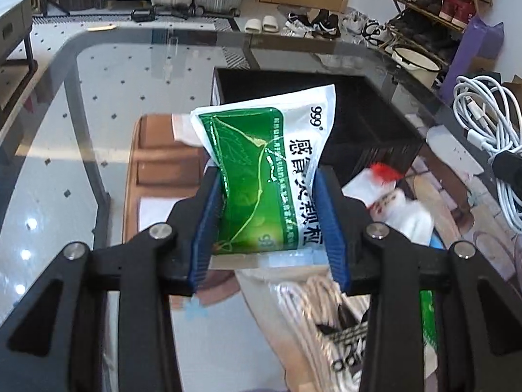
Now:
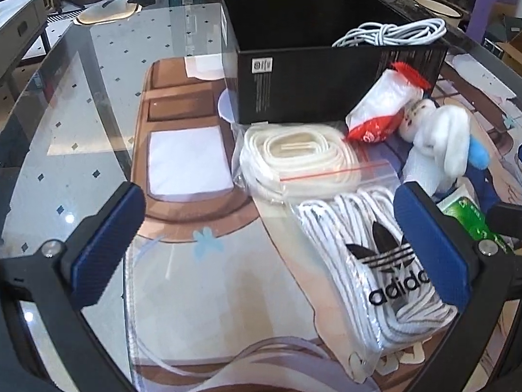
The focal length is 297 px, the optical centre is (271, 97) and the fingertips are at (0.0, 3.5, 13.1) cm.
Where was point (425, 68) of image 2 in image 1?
[400, 161]
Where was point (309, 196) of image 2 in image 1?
[286, 277]
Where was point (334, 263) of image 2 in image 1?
[304, 337]
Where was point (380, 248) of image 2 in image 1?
[343, 326]
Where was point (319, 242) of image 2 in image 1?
[292, 319]
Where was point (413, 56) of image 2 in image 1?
[390, 152]
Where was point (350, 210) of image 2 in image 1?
[320, 292]
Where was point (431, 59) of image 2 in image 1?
[407, 152]
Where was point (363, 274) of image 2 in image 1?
[328, 348]
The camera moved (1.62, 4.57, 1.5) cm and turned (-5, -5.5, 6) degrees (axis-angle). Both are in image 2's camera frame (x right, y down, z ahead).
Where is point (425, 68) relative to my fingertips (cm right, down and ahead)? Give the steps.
Same point in image 1: (400, 161)
Lens distortion: too large to triangulate
Estimated depth ~ 22.4 cm
Right of the camera ~ 12.9 cm
Down from the camera ~ -2.4 cm
From the fingertips = (right, down, depth) - fingertips = (12.9, -2.4, 22.4) - (0.0, 3.5, 13.1) = (12.9, -5.9, 9.3) cm
Between the fingers? no
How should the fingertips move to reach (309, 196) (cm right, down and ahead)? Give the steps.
Same point in image 1: (286, 277)
Lens distortion: too large to triangulate
Estimated depth ~ 16.9 cm
Right of the camera ~ 2.3 cm
Down from the camera ~ 5.8 cm
From the fingertips = (right, down, depth) - fingertips = (2.3, 5.8, 16.9) - (0.0, 3.5, 13.1) = (2.3, 2.3, 3.8) cm
Between the fingers? no
